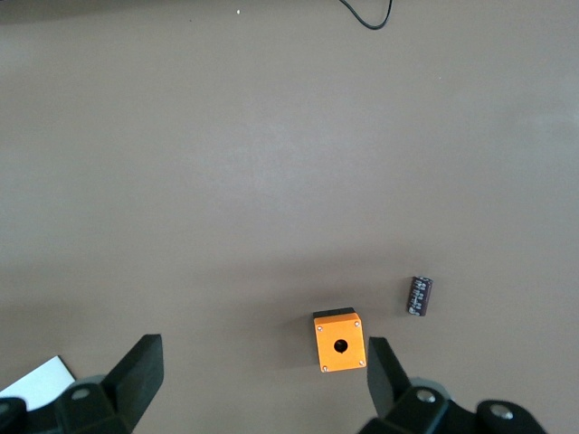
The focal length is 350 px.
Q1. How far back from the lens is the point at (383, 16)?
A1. 0.572m.

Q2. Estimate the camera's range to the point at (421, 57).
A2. 0.577m.

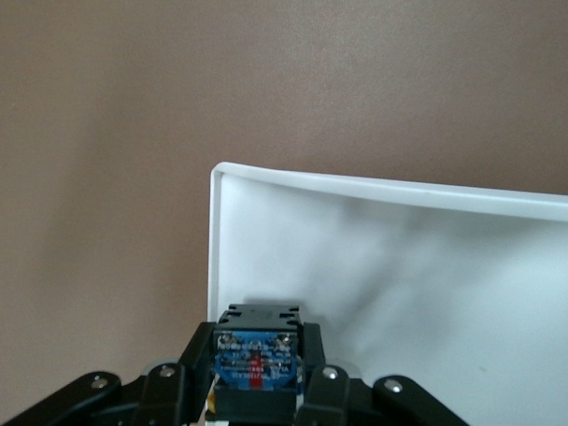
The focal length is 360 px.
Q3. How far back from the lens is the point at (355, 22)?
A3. 0.214m.

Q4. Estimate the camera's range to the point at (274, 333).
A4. 0.143m.

